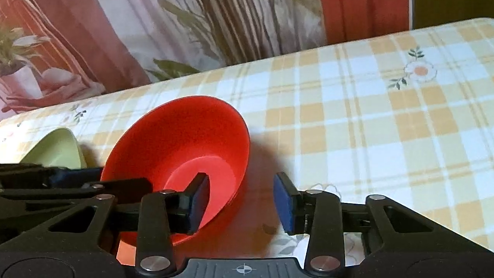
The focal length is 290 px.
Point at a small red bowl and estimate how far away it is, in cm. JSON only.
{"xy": [188, 136], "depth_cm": 19.9}
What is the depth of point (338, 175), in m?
0.191
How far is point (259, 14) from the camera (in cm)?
33.0
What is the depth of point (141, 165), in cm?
19.0
